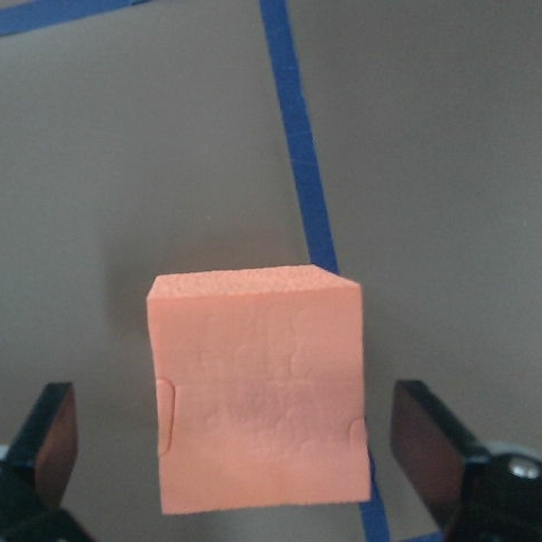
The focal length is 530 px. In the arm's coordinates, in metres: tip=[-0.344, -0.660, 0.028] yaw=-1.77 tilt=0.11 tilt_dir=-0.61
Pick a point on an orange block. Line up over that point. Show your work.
Orange block: pixel (259, 347)
Spot straight below the gripper: (232, 397)
Error right in the picture: about 0.006 m
Error up in the picture: about 0.019 m
Picture right, in the arm's axes = (cos(yaw), sin(yaw)) = (cos(-1.77), sin(-1.77)) = (-0.198, -0.980)
Picture up, in the arm's axes = (-sin(yaw), cos(yaw)) = (0.980, -0.198)
Move = error right * picture right + error up * picture up = 0.006 * (-0.198, -0.980) + 0.019 * (0.980, -0.198) = (0.017, -0.010) m
Goal = tip + move = (-0.344, -0.660) + (0.017, -0.010) = (-0.327, -0.670) m
Length of the move = sqrt(0.017^2 + (-0.010)^2) = 0.01972 m
Already lined up (within 0.02 m)? 0.01972 < 0.02, so yes
